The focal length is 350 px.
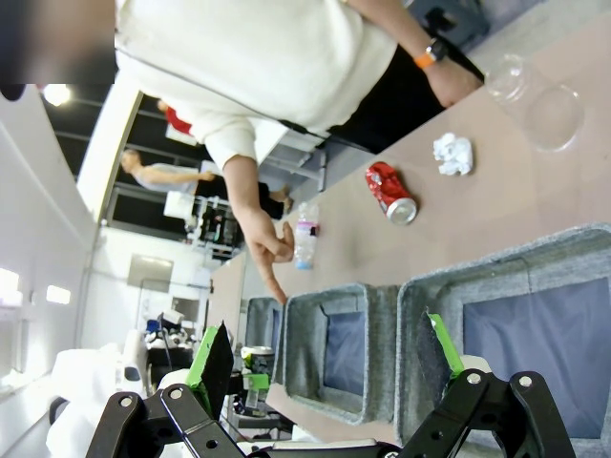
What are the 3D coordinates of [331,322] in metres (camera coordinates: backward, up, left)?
(-0.721, -0.178, -0.061)

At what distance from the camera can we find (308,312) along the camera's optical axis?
75.1 cm

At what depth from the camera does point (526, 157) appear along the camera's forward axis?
361mm

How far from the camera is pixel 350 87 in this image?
2.106ft

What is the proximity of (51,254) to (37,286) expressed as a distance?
18.46 inches

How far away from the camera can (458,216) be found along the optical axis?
461 millimetres

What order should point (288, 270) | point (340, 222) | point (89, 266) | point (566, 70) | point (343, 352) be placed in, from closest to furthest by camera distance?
point (566, 70) < point (343, 352) < point (340, 222) < point (288, 270) < point (89, 266)

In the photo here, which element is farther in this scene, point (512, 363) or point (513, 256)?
point (512, 363)

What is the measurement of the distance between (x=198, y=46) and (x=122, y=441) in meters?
0.614

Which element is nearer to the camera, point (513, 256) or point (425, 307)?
point (513, 256)

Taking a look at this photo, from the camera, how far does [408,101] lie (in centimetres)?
68.1

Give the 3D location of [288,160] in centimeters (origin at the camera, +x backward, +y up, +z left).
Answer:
(-329.3, 73.1, 13.3)

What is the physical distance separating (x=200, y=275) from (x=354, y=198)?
198.71 inches

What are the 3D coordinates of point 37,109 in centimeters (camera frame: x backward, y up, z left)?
(-210.0, 103.4, 214.0)

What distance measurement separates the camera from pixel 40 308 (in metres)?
2.738

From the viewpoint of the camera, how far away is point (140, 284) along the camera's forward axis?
5045mm

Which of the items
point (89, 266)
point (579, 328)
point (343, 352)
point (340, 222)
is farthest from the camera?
point (89, 266)

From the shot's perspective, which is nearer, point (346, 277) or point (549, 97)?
point (549, 97)

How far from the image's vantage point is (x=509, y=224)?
1.238 feet

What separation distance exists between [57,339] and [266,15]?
4.252m

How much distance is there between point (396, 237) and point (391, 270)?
0.058 meters

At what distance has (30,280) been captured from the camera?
2.473m

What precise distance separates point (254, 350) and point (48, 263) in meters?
3.546
